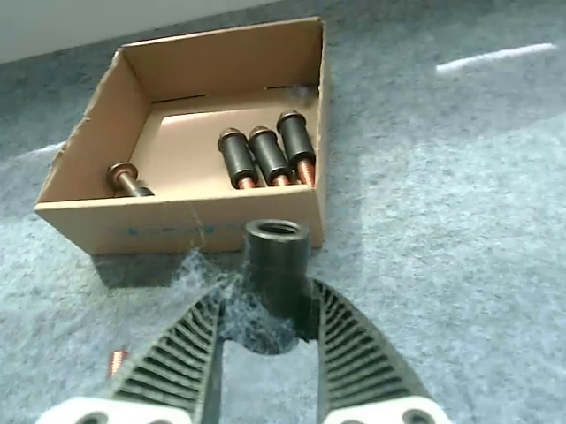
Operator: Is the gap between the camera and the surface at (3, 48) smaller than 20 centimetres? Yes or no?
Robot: No
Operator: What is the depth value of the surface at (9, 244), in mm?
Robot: It's 275 millimetres away.
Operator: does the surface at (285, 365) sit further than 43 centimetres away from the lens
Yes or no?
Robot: No
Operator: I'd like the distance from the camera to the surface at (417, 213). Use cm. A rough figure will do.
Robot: 23 centimetres or so.
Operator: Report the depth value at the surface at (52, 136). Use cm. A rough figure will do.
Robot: I'd estimate 34 centimetres.
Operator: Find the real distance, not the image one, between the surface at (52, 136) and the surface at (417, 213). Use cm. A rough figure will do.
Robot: Around 31 centimetres.
